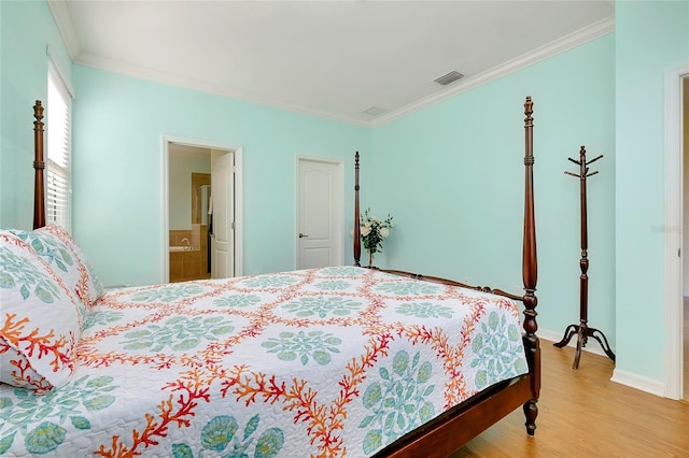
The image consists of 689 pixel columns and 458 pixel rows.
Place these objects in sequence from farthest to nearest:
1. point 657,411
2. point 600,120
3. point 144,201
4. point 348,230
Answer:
point 348,230 → point 144,201 → point 600,120 → point 657,411

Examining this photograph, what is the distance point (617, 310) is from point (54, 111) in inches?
174

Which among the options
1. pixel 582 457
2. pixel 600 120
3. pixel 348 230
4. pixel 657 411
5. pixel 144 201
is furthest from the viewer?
pixel 348 230

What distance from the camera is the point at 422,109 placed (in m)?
4.20

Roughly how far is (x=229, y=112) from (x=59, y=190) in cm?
186

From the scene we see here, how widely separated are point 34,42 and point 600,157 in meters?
3.91

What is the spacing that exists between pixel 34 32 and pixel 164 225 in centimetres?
186

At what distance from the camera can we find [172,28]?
2.64m

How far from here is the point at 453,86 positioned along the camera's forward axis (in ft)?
12.1

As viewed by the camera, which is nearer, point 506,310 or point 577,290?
point 506,310

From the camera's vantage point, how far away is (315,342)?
3.60 ft

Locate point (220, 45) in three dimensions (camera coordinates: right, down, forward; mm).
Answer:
(-1105, -1631, 2893)

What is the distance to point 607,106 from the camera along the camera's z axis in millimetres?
2592

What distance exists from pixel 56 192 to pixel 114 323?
215cm

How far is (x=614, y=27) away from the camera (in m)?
2.53

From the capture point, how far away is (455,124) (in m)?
3.77

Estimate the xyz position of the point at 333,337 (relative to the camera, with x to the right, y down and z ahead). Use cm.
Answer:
(-4, 38, 114)

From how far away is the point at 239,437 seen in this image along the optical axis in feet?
2.76

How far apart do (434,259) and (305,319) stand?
9.87 ft

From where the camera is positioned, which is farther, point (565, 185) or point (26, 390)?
point (565, 185)

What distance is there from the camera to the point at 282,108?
423cm

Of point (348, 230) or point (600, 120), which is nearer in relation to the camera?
point (600, 120)

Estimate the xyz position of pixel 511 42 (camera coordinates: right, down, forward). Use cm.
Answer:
(146, -163, 283)
